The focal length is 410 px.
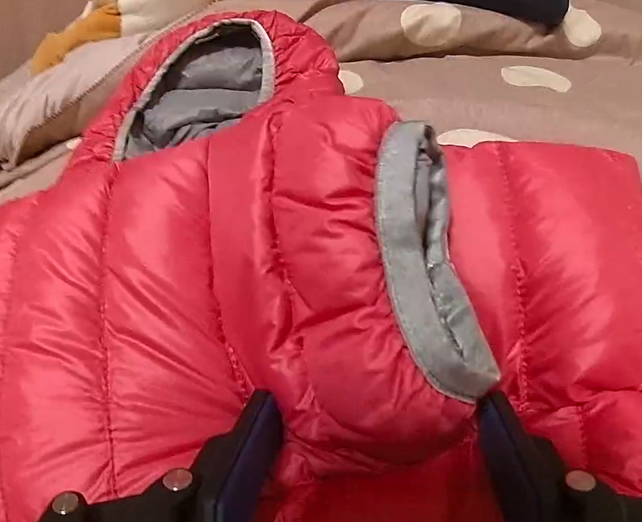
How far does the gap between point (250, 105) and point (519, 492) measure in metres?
0.247

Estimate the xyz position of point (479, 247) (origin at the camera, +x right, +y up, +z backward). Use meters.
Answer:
(0.039, 0.004, -0.095)

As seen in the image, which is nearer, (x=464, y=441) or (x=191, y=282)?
(x=464, y=441)

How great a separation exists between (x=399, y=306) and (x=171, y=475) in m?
0.060

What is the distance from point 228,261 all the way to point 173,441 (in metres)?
0.050

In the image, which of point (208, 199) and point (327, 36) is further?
point (327, 36)

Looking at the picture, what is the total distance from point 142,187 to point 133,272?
0.030 metres

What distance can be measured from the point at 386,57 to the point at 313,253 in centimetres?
30.3

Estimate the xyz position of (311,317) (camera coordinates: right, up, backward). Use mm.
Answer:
(-2, -13, -96)

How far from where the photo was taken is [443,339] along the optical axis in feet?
0.270

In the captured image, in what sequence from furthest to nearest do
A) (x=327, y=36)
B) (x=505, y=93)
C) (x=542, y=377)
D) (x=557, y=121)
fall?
(x=327, y=36), (x=505, y=93), (x=557, y=121), (x=542, y=377)

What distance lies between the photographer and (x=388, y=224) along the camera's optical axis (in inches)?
3.58

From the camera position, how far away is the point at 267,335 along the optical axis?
98mm

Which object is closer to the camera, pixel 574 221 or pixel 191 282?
pixel 574 221

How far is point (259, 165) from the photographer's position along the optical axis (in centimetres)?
10.9

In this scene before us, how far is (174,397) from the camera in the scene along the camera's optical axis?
100mm

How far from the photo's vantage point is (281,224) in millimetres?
102

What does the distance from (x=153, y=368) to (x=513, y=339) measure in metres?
0.093

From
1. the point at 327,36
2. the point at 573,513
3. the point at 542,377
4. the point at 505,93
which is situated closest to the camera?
the point at 573,513

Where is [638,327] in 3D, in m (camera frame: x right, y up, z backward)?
(0.076, -0.015, -0.076)

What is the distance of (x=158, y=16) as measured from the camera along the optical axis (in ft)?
1.405

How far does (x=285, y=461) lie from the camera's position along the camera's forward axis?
94mm

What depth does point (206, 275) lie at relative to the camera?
11.1cm
